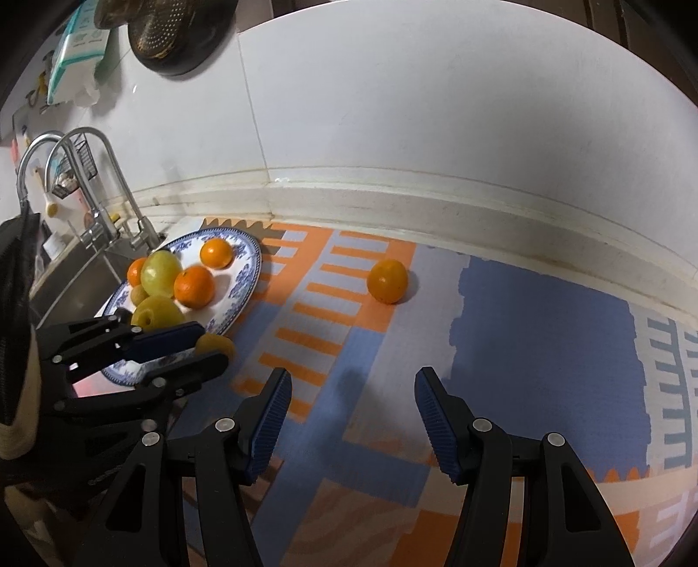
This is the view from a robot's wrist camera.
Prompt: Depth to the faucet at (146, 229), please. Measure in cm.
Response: 32.7 centimetres

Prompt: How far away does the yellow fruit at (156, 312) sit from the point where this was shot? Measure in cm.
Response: 16.2 centimetres

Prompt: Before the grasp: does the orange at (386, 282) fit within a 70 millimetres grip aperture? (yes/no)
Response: Yes

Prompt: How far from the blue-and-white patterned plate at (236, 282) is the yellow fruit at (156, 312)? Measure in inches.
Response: 3.2 inches

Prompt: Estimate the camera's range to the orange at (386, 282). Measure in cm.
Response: 19.0 centimetres

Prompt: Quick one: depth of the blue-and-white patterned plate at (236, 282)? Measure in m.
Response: 0.226 metres

